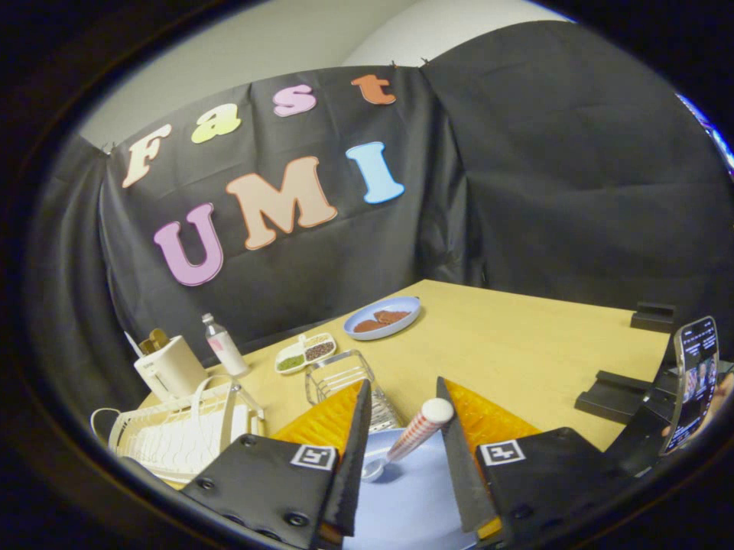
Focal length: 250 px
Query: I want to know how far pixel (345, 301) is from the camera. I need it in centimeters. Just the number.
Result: 102.0
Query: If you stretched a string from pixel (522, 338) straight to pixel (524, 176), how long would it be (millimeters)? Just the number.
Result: 801
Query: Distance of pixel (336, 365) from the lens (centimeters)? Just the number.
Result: 49.4
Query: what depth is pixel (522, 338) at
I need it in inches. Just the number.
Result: 13.2
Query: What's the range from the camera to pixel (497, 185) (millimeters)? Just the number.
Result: 907
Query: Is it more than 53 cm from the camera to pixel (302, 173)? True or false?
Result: True
